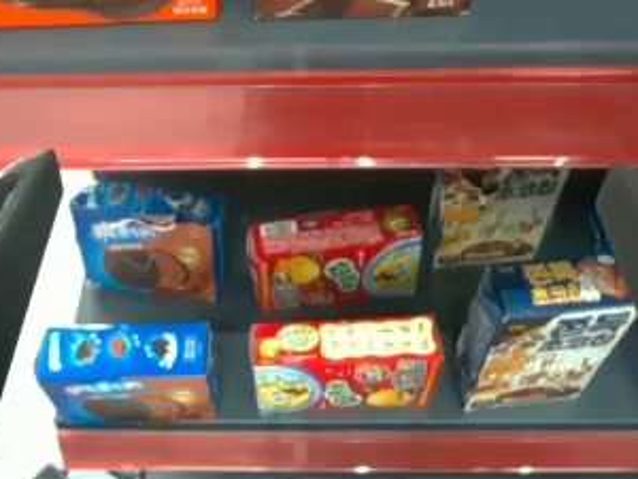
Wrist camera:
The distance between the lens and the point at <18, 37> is 22.6 centimetres.
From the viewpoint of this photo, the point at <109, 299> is 53.3 centimetres away.
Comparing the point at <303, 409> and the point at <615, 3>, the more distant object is the point at <303, 409>.
